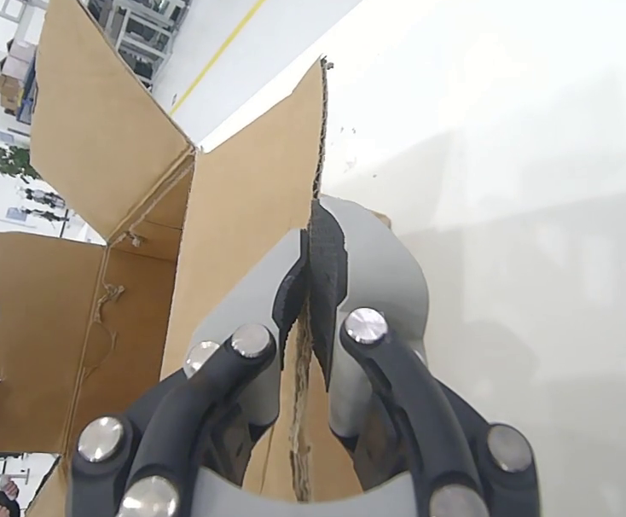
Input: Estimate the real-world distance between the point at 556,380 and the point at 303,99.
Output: 18.1 cm
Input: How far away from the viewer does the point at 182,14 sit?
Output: 439.6 cm
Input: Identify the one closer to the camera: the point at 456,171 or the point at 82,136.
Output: the point at 456,171
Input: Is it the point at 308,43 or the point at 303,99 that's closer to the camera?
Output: the point at 303,99
